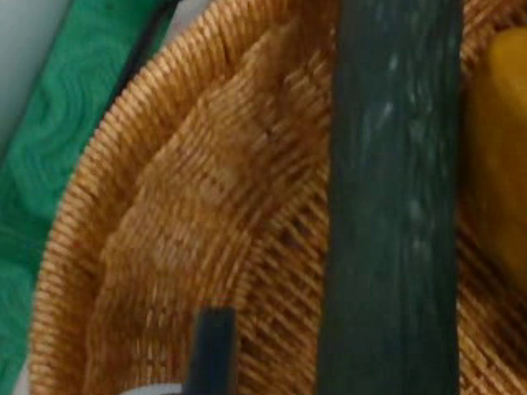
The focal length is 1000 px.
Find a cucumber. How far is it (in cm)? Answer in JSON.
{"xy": [387, 352], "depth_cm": 24.9}
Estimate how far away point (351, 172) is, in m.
0.26
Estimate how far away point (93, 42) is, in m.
0.62
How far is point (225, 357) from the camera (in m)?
0.15
